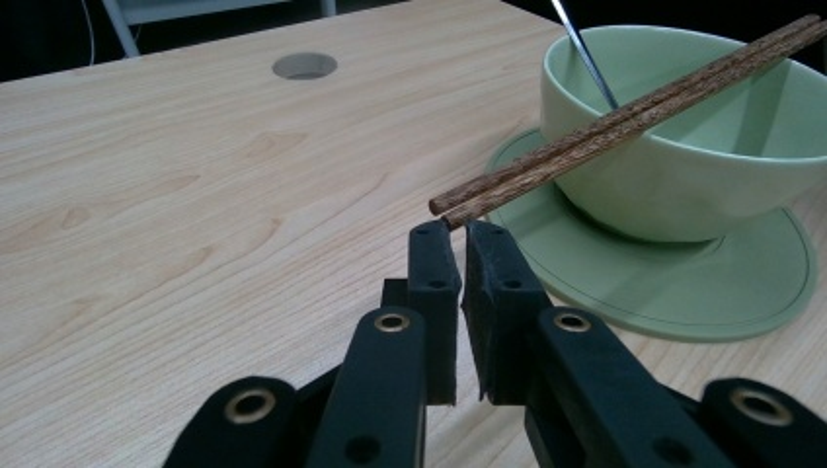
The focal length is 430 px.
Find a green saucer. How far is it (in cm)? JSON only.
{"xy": [718, 289], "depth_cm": 18.1}
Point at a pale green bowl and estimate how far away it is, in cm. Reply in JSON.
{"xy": [724, 162], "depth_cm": 13.7}
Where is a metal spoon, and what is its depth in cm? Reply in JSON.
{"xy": [576, 34], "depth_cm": 20.4}
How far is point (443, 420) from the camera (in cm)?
14.4
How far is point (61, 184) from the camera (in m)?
0.22
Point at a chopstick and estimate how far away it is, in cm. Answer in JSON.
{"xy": [490, 190], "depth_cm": 10.3}
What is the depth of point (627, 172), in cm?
15.8
